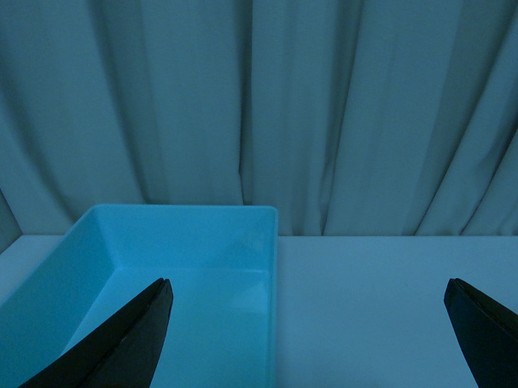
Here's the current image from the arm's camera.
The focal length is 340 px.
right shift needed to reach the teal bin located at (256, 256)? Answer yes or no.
no

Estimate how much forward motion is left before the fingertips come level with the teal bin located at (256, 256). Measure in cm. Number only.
29.5

